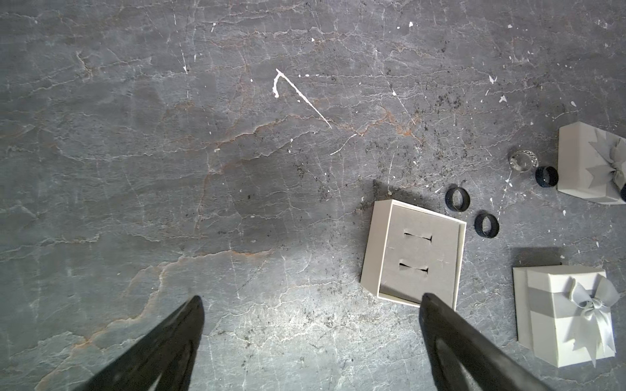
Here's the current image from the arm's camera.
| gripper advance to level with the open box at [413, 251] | 7.8 cm |
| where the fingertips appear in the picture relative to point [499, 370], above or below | above |
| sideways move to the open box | 8.5 cm right |
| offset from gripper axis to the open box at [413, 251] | 8.5 cm right, 4.0 cm down |
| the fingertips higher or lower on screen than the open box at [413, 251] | lower |
